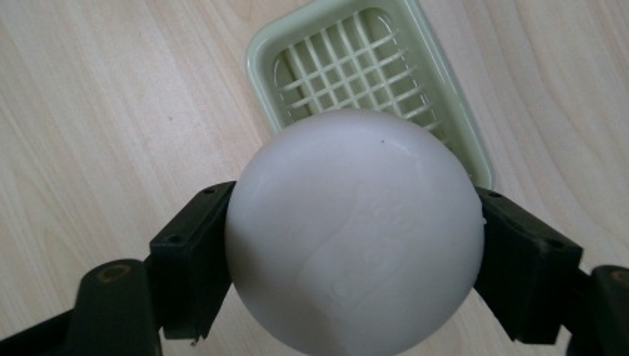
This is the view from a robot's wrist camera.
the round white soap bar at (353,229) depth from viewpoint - 2.8 inches
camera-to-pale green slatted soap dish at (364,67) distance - 6.4 inches
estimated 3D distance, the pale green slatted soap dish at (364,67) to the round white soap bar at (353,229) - 4.5 inches
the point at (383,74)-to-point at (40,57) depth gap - 1.0 inches
